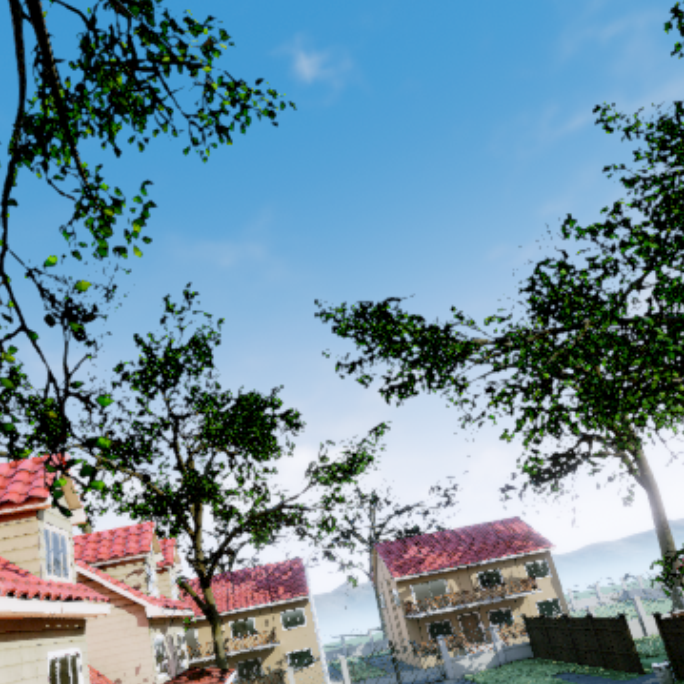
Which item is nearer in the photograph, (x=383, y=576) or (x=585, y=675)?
(x=585, y=675)

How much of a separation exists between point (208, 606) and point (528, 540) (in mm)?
29232

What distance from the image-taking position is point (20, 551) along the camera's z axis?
10690 millimetres

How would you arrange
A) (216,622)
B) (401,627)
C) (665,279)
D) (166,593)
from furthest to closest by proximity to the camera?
(401,627) > (216,622) > (166,593) > (665,279)

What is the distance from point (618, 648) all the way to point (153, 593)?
2162cm

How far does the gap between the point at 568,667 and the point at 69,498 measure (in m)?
29.2

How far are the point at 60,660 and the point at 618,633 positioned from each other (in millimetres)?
26078

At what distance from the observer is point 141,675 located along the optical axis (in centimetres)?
1810

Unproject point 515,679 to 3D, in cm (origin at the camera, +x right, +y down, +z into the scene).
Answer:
(902, 1792, 3101)

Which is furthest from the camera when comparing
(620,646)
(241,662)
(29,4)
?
(241,662)

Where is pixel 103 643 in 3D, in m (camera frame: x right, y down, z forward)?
(-7.87, 9.99, 18.39)

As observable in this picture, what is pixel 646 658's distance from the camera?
98.5 feet

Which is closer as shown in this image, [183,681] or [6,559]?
[6,559]

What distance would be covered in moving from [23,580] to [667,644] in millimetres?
25314

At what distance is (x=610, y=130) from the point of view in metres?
29.2

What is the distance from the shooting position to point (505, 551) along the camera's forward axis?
49.2 m

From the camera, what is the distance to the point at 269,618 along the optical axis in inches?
1779

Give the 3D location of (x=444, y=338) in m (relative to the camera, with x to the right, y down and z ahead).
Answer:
(2.43, 0.05, 15.29)

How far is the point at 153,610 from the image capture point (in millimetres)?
18745

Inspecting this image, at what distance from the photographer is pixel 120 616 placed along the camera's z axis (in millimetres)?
18798

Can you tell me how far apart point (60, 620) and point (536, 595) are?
45.3 m

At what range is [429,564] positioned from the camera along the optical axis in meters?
48.5

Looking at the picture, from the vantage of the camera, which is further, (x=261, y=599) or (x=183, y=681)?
(x=261, y=599)
